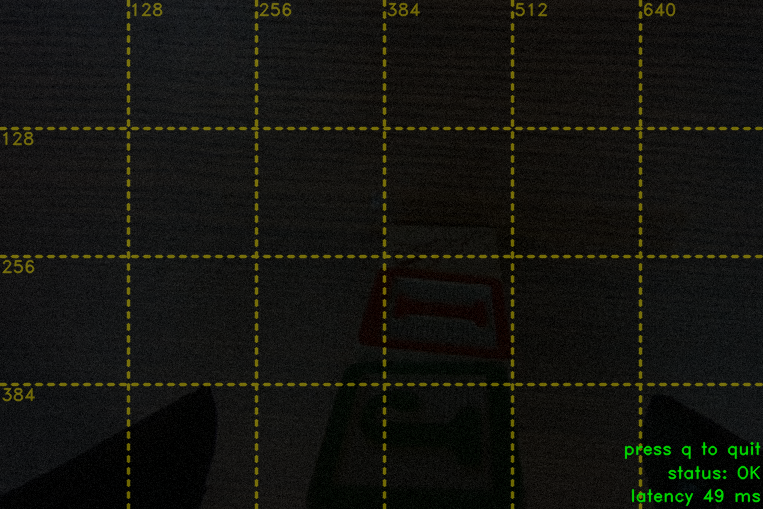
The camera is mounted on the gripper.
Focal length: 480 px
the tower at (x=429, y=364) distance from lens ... 0.087 m
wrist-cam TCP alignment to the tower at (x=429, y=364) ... right by 0.000 m and up by 0.015 m
